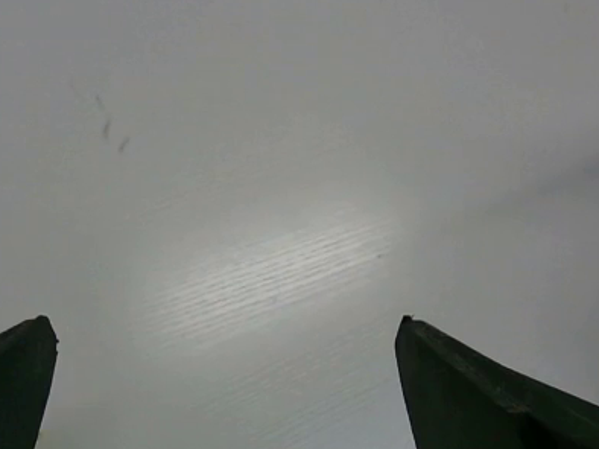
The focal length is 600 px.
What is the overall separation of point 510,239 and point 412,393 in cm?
43.1

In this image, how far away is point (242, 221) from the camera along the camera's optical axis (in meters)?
0.453

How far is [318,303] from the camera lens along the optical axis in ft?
1.510

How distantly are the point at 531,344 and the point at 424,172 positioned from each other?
174 mm

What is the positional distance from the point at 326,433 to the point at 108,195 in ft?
0.777

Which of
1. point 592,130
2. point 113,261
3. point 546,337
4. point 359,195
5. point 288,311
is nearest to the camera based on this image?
point 113,261

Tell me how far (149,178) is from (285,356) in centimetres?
16.6

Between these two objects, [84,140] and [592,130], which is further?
[592,130]

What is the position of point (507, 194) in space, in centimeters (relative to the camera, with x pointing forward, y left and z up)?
(54.9, -18.4, 2.6)

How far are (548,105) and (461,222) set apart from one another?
0.160m

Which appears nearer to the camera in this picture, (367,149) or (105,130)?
(105,130)

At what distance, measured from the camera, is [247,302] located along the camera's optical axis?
1.444 feet

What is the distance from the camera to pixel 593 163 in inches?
23.37

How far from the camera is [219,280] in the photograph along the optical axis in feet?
1.431

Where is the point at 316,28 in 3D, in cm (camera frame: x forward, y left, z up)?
(51.6, -1.4, 16.5)

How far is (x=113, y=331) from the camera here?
401 mm

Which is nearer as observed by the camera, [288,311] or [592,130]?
[288,311]

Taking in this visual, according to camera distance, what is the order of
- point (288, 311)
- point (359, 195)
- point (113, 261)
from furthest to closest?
point (359, 195) > point (288, 311) > point (113, 261)

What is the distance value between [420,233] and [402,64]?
0.151 metres

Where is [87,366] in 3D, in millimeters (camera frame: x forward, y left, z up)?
(389, 144, -96)

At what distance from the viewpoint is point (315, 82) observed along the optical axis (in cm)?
50.3

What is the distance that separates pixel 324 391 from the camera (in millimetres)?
446

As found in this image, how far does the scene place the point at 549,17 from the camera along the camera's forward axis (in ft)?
2.021
